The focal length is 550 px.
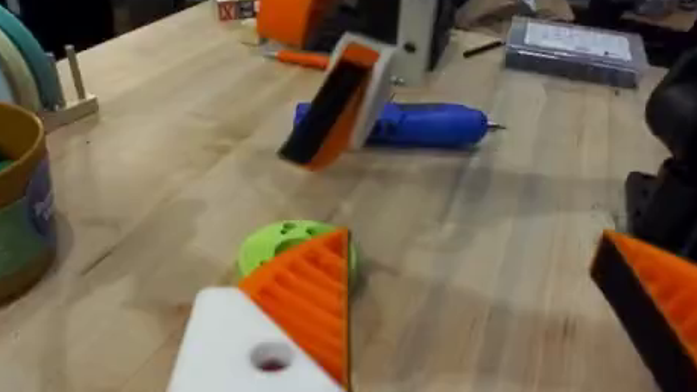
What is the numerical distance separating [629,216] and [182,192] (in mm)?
406

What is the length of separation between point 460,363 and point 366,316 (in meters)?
0.072

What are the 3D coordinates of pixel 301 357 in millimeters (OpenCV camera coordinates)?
(-11, 37, 126)

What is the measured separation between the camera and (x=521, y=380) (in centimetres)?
35.2

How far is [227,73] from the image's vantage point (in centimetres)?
73.6

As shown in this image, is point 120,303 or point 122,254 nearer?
point 120,303

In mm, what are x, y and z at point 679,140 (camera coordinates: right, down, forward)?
(229, -38, 386)

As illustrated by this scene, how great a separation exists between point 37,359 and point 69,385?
0.106ft

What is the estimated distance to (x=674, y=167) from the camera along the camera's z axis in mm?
427

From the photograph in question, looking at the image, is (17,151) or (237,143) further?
(237,143)

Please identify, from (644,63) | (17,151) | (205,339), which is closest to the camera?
(205,339)

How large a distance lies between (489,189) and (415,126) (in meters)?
0.100

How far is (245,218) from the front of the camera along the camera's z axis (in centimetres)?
47.4

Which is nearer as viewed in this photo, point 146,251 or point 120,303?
point 120,303

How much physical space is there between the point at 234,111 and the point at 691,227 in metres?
0.466

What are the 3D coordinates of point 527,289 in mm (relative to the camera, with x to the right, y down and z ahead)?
(138, 72, 425)

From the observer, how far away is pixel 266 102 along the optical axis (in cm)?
67.1

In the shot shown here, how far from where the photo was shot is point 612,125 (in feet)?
2.245

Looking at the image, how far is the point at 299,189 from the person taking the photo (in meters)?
0.516

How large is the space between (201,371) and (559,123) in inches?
25.11

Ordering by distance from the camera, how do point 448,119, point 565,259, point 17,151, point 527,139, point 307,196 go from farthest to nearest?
point 527,139
point 448,119
point 307,196
point 565,259
point 17,151

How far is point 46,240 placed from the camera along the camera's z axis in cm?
38.6

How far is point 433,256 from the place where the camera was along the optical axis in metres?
0.449
